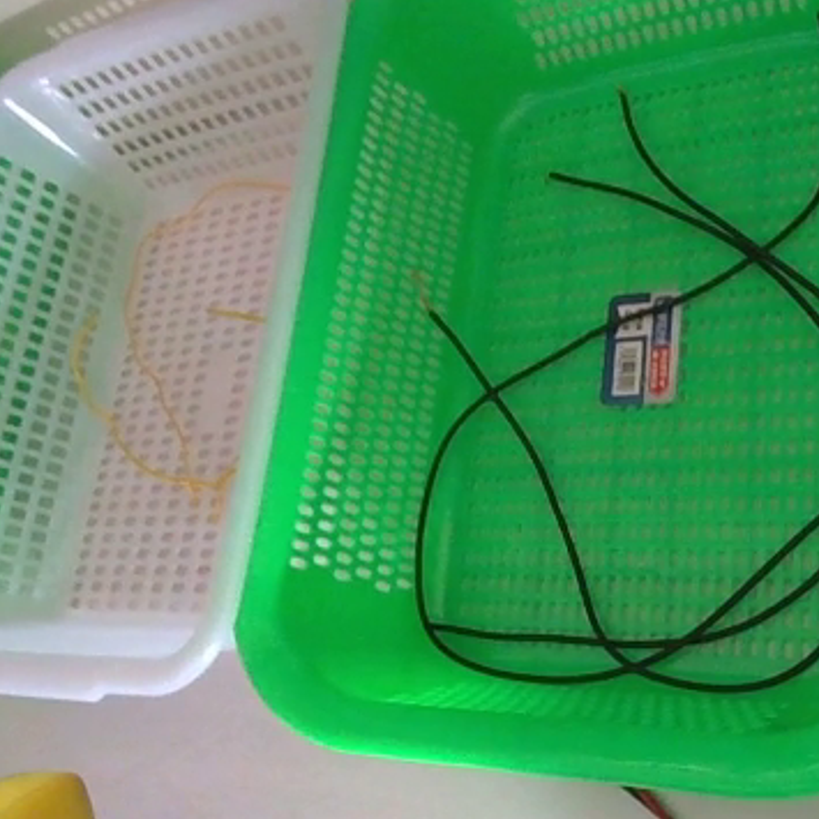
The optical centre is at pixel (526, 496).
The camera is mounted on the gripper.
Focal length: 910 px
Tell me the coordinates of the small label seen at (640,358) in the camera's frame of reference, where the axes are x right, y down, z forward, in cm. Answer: (5.1, -6.2, 40.8)
